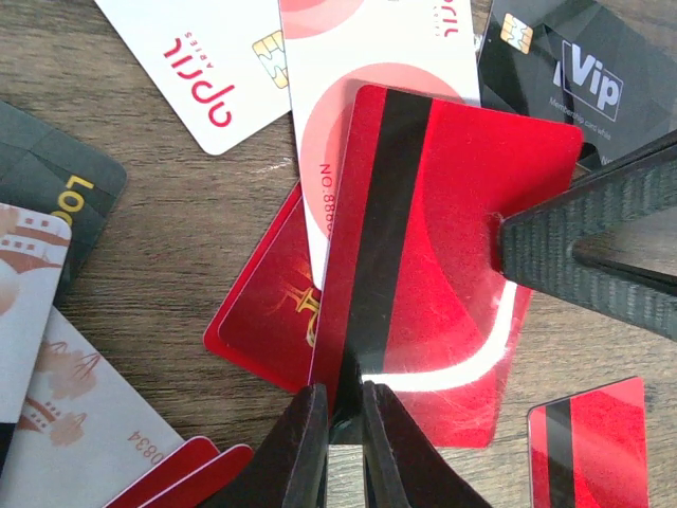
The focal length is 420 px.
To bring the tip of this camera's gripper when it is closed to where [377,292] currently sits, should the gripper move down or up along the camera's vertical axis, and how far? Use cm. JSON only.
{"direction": "up", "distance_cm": 2.6}

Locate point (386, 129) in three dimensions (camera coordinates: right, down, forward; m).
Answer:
(0.010, -0.030, 0.097)

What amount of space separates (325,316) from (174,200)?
0.04m

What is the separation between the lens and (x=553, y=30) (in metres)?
0.13

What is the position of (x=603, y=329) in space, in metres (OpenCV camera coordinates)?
(0.088, 0.024, 0.138)

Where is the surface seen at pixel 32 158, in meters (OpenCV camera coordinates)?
(-0.057, -0.018, 0.075)

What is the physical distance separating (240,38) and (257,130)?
20 mm

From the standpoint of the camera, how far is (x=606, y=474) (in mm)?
139

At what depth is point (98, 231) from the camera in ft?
0.27

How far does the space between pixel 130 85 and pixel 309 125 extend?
0.04 metres

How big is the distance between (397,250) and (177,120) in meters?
0.06

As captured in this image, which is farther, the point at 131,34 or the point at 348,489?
the point at 348,489

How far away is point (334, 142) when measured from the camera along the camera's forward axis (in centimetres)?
9.8

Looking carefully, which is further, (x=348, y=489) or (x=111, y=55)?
(x=348, y=489)

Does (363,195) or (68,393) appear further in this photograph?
(363,195)

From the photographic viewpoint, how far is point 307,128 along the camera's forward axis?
0.314 feet

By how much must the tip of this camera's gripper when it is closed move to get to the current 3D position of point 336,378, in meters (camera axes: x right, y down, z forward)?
(-0.002, -0.006, 0.005)

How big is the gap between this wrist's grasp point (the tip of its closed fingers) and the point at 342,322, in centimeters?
2.0

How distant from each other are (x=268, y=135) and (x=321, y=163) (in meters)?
0.01

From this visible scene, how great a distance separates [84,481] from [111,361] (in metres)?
0.02

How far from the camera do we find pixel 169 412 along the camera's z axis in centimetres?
8.7

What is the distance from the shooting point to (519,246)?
0.317ft

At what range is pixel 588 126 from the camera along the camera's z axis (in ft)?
0.44

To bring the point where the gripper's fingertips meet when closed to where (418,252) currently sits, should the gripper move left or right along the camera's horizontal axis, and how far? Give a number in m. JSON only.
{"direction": "right", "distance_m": 0.018}

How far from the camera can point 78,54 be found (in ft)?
0.26
